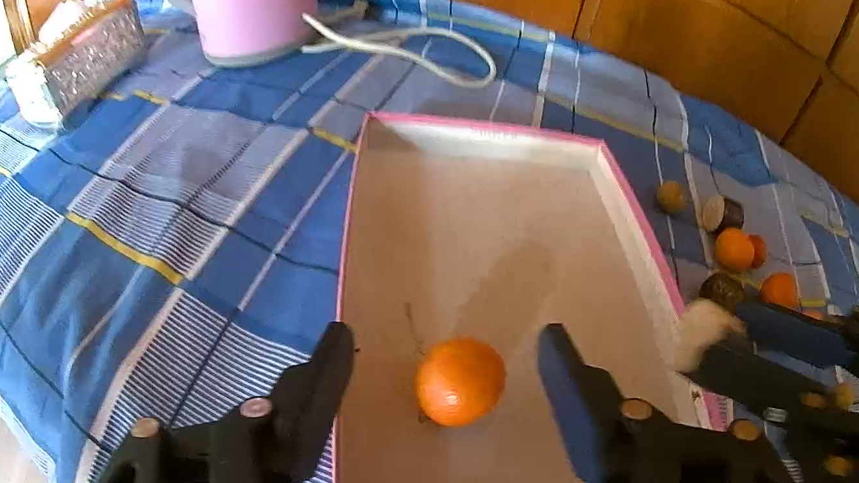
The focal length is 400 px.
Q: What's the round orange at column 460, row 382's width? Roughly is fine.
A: Around 4 centimetres across.
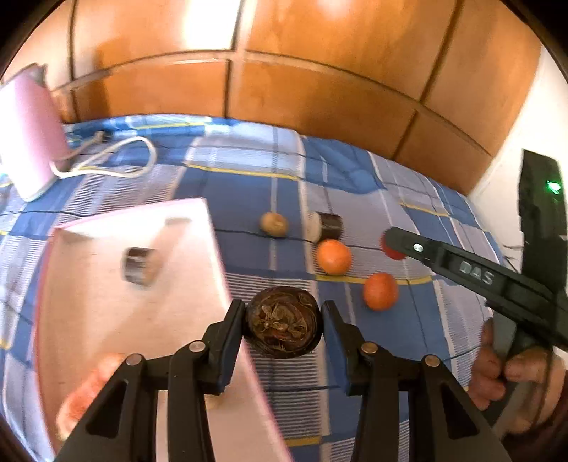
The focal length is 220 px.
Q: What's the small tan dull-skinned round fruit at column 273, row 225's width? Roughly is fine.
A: Around 3 centimetres across.
